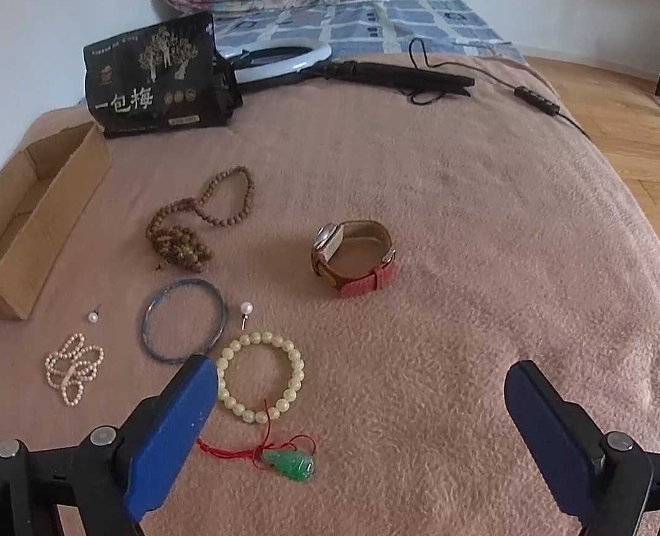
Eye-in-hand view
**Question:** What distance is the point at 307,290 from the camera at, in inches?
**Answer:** 10.5 inches.

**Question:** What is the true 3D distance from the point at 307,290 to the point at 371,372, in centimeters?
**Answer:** 7.5 centimeters.

